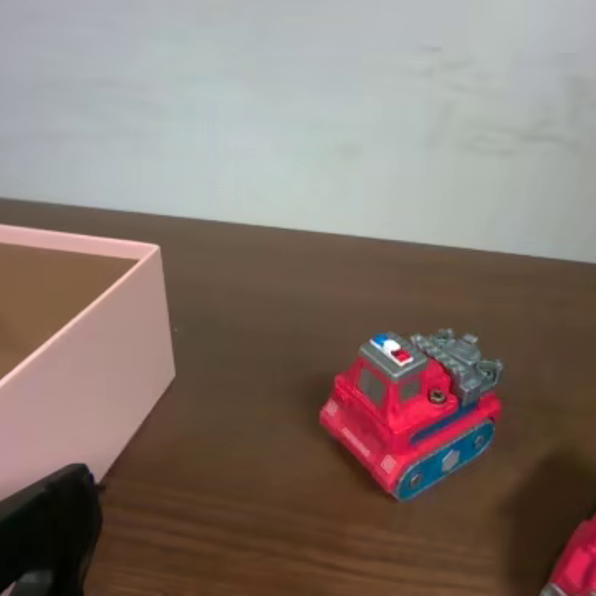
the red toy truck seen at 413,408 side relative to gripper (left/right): Right
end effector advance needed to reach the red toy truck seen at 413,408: 6.6 inches
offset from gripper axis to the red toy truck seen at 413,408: Right 1.1 inches, down 4.1 inches
